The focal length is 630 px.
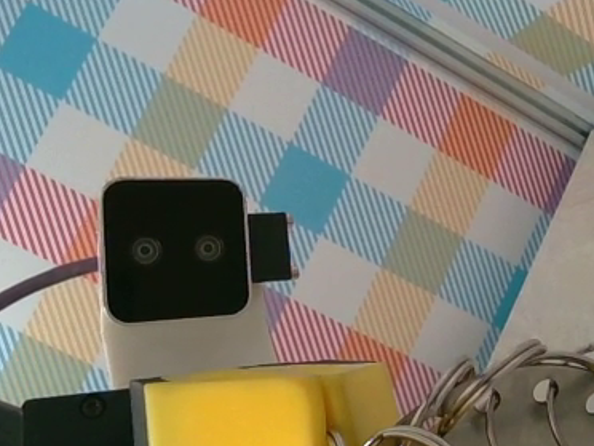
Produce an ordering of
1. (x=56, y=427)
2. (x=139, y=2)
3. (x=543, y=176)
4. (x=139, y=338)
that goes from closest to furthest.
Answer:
1. (x=56, y=427)
2. (x=139, y=338)
3. (x=139, y=2)
4. (x=543, y=176)

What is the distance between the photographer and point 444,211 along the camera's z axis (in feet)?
2.71

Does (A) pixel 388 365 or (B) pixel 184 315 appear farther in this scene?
(A) pixel 388 365

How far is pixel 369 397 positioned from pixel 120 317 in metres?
0.10

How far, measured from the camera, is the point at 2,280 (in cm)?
74.3

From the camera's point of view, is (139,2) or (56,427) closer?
(56,427)

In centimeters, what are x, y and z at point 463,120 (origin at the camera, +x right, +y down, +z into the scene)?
(22.6, -13.8, 84.1)

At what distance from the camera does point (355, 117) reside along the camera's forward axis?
0.82 metres

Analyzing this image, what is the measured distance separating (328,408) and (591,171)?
744mm

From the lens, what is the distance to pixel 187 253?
188mm

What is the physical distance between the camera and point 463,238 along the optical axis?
0.83 m

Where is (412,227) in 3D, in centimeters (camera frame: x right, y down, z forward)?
(15.3, 0.6, 81.9)

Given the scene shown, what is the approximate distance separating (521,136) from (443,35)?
0.18 meters

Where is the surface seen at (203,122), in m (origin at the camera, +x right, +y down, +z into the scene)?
(-0.114, -0.124, 0.790)

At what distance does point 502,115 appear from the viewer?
0.85 meters

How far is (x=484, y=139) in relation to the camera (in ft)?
2.77

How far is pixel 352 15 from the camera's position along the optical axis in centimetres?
82.1

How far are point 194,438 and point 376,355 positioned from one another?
714 millimetres

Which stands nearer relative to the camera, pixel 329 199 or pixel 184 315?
pixel 184 315

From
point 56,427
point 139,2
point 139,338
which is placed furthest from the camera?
point 139,2

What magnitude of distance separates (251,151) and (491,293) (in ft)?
1.21

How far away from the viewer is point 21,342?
0.74 meters

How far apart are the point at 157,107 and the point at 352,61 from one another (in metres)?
0.26
